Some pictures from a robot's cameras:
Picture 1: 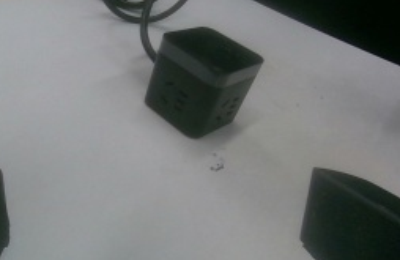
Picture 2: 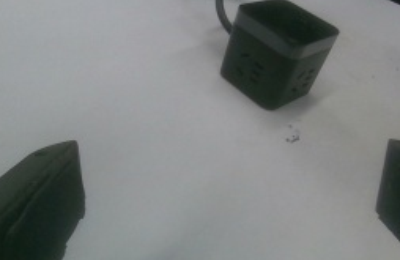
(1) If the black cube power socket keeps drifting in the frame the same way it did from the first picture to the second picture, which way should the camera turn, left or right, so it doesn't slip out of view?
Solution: Right.
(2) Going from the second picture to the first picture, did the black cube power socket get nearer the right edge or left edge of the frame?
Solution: Left edge.
